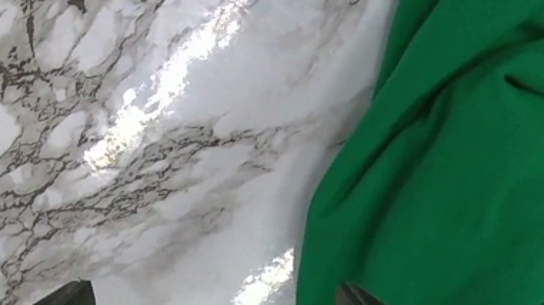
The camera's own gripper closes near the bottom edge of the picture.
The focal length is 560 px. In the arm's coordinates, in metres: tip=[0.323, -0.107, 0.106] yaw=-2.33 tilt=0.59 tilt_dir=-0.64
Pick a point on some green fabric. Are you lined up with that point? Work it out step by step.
Green fabric: at (516, 154)
Where the gripper would land: (238, 207)
Gap right in the image: about 0.090 m
Gap up in the image: about 0.032 m
Image right, in the arm's axes = (cos(yaw), sin(yaw)) = (cos(-2.33), sin(-2.33)) = (-0.688, -0.725)
Image up, in the arm's axes = (-sin(yaw), cos(yaw)) = (0.725, -0.688)
Move = gap right * image right + gap up * image up = 0.090 * (-0.688, -0.725) + 0.032 * (0.725, -0.688) = (-0.039, -0.087) m
New position = tip + move = (0.323, -0.107) + (-0.039, -0.087) = (0.284, -0.194) m
Length of the move = sqrt((-0.039)^2 + (-0.087)^2) = 0.095 m
Lined up (within 0.02 m)? 0.095 >= 0.02, so no
